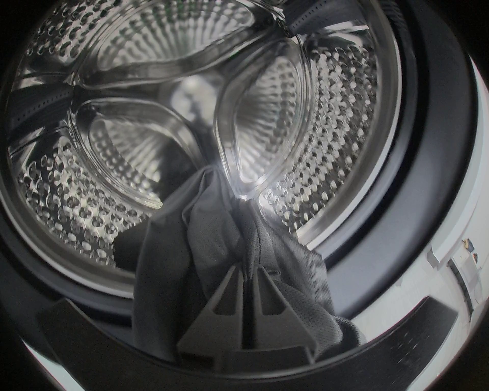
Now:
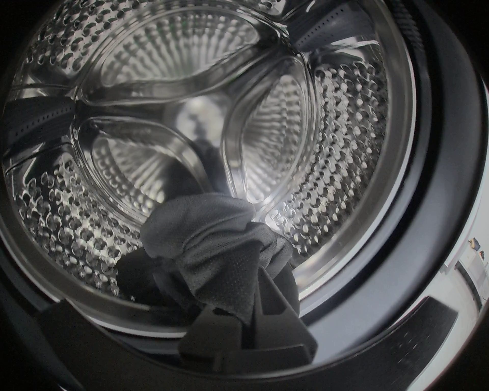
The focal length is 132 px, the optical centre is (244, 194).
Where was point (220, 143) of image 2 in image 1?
[213, 123]
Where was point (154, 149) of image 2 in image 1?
[150, 128]
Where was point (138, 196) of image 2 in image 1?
[134, 177]
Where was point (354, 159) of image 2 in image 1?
[346, 141]
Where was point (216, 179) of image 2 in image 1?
[210, 159]
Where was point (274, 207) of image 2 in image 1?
[268, 186]
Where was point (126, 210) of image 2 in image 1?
[123, 190]
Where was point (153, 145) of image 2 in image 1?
[149, 123]
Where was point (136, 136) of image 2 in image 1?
[132, 115]
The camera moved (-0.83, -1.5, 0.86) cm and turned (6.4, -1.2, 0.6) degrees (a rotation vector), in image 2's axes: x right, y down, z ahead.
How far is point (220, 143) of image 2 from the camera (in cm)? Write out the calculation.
Match in image 1: (213, 123)
Lens distortion: too large to triangulate
Depth ≈ 21.5 cm
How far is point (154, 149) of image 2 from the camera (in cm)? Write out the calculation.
Match in image 1: (150, 128)
Lens distortion: too large to triangulate
Depth ≈ 19.5 cm
